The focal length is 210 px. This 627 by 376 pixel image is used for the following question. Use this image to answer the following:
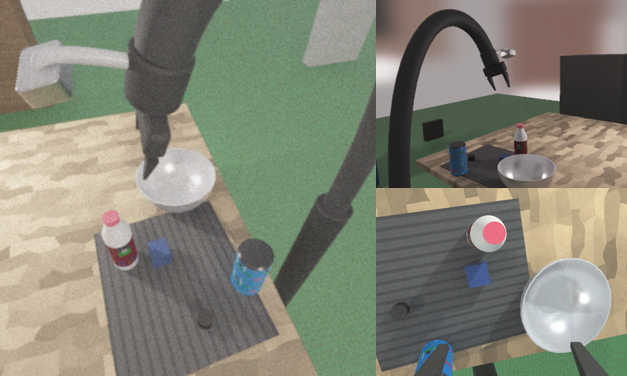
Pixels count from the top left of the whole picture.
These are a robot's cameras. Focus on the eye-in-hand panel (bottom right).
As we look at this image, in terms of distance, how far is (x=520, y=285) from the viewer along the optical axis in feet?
1.562

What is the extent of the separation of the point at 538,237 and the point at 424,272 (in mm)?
252

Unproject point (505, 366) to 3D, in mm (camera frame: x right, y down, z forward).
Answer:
(22, 550, 1372)

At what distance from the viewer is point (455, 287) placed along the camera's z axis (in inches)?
17.56

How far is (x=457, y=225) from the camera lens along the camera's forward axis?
42.3cm

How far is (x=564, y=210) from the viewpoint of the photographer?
18.34 inches

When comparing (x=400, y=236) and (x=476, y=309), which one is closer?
(x=400, y=236)

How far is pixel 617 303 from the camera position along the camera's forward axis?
54.5cm

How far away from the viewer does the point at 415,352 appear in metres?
0.454

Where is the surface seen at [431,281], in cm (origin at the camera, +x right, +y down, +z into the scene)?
(-14.2, -0.2, 43.3)

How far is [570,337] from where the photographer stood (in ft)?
1.558

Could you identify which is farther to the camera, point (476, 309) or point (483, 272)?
point (476, 309)

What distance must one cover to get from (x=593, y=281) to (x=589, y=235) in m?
0.112

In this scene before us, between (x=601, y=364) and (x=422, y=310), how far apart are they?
1.528m

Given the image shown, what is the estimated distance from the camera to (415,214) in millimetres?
404

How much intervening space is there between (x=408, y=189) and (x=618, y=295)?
54.1cm
